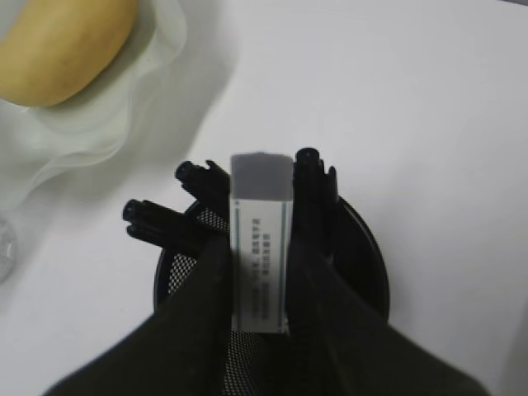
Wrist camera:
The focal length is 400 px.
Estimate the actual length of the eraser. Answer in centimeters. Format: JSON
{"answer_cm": 5.1}
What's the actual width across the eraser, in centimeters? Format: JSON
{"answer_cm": 1.5}
